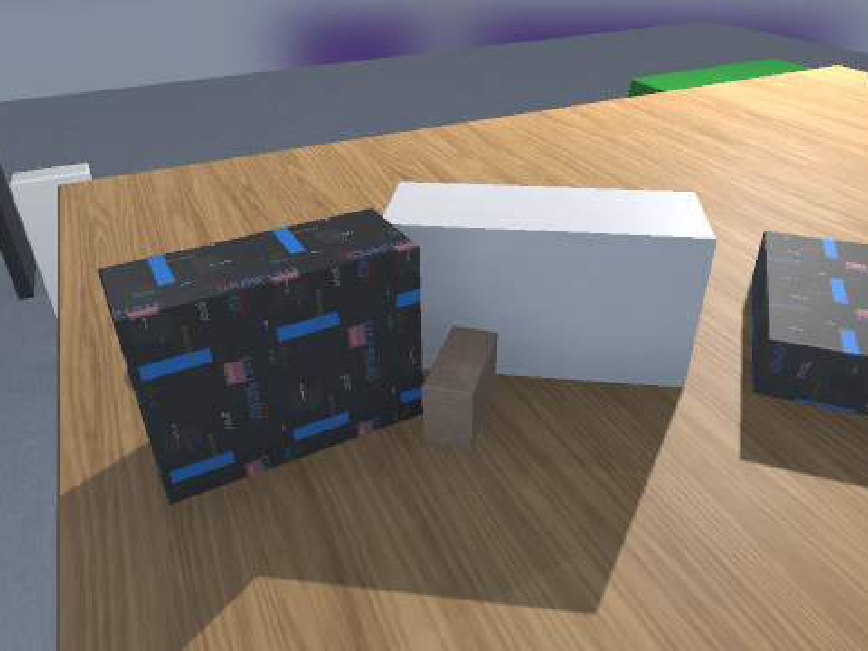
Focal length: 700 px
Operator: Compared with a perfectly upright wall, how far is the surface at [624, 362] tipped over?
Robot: ~0°
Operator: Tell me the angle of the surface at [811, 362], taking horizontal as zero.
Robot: ~90°
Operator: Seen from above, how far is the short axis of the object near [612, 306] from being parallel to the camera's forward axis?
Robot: ~8°
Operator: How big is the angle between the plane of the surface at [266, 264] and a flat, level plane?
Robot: ~0°
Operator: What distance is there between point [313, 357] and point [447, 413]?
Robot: ~6.8 centimetres
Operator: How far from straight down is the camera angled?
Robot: ~57°
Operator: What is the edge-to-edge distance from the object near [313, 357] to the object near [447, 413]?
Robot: ~0.6 centimetres
